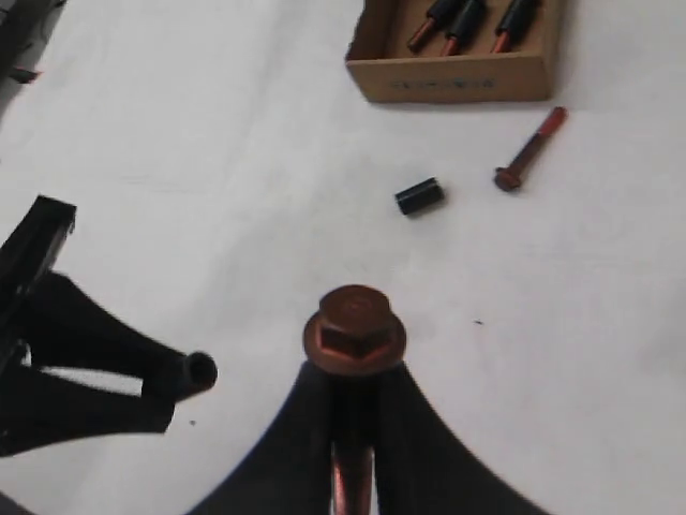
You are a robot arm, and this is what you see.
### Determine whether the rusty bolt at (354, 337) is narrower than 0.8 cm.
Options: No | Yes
No

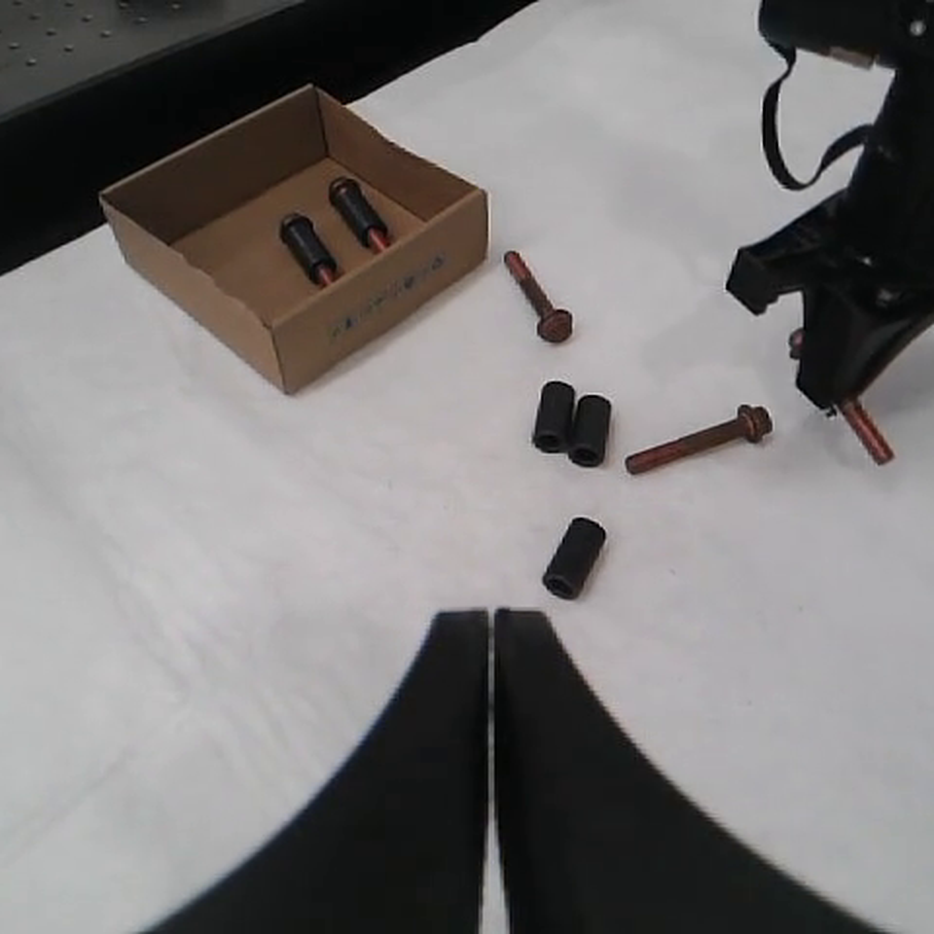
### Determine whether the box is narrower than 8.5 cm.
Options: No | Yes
No

